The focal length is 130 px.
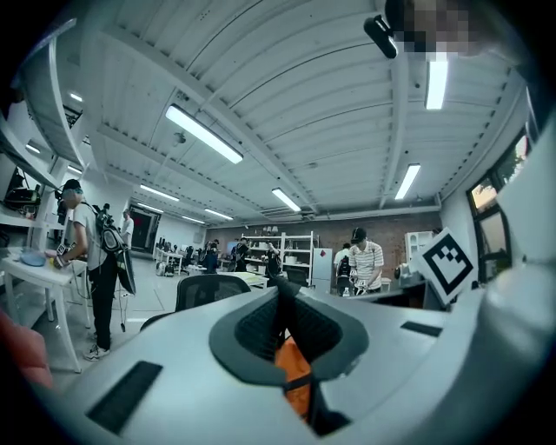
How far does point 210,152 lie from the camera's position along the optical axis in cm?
217.3

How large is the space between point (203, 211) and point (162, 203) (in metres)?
1.578

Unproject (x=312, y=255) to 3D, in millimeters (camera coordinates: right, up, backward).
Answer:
(926, -986, -3589)

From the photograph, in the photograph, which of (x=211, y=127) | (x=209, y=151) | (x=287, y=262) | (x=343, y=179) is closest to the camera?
(x=211, y=127)

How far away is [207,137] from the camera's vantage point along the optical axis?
1417 mm

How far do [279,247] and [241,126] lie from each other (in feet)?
11.782

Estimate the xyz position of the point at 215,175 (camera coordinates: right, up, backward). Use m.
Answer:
(-1.574, 1.106, -2.909)

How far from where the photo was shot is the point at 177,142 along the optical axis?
4.611 ft

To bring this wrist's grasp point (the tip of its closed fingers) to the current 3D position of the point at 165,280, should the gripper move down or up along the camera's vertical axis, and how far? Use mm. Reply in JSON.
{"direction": "down", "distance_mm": 1804}

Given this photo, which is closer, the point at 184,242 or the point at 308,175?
the point at 308,175

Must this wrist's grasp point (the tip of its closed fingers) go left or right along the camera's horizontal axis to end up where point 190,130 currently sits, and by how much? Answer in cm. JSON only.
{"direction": "left", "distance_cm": 113.0}

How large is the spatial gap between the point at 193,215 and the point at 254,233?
2.460 m

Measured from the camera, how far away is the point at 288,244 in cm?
426.3

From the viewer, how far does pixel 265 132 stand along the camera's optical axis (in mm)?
1747

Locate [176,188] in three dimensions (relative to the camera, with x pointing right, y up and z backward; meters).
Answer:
(-3.180, 1.000, -3.382)

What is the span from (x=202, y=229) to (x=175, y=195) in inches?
72.87

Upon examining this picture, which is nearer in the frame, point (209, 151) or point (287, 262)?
point (209, 151)

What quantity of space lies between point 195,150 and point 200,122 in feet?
3.632

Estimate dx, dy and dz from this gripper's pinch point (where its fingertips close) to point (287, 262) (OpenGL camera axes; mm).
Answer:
(246, -1222, -3780)

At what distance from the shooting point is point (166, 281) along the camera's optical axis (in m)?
3.039

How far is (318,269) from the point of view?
11.129 feet

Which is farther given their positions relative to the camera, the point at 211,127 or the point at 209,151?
the point at 209,151

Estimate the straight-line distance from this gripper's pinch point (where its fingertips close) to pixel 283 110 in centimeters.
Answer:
193.8

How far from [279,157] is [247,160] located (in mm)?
638

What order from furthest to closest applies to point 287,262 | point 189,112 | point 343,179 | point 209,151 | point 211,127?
point 287,262 > point 343,179 > point 209,151 > point 211,127 > point 189,112

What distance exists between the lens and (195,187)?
10.964 ft

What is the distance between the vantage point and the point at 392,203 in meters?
3.098
